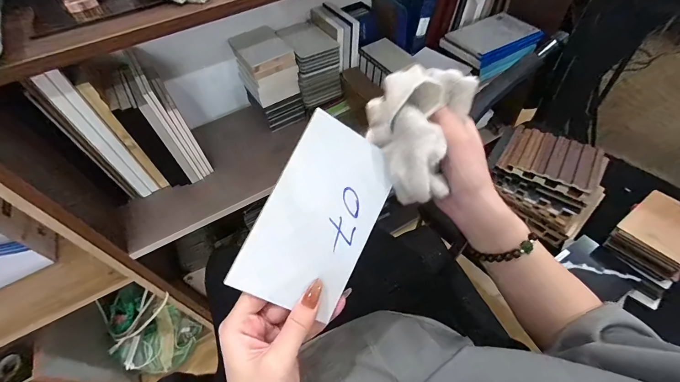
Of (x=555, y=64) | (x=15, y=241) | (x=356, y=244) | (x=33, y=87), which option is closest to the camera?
(x=356, y=244)

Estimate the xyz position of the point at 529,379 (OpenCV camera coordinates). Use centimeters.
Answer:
(13.2, 13.1, 22.0)

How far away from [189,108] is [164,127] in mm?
228

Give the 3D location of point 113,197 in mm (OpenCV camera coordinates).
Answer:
(-460, 13, 642)

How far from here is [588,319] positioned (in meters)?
0.295

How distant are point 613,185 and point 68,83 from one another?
1.056m

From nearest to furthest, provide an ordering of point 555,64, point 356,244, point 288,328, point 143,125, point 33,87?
1. point 288,328
2. point 356,244
3. point 33,87
4. point 143,125
5. point 555,64

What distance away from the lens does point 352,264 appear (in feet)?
0.858

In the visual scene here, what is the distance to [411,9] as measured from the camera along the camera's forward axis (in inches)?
32.01

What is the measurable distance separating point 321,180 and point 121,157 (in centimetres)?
55.3

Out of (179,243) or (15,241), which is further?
(179,243)

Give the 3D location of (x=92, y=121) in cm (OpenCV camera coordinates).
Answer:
(-42.7, -12.0, 54.9)

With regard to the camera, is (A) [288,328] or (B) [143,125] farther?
(B) [143,125]

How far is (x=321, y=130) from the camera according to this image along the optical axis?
0.822 feet

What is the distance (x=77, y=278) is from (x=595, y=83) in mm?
1565

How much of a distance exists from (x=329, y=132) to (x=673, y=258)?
0.582 m

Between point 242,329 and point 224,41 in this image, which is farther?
point 224,41

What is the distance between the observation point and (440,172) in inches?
11.17

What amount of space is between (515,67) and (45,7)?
836 millimetres

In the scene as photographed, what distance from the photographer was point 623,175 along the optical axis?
688 mm

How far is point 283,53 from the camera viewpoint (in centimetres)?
67.8

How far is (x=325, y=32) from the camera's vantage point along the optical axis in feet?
2.417

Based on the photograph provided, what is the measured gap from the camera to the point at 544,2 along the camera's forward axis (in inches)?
32.02
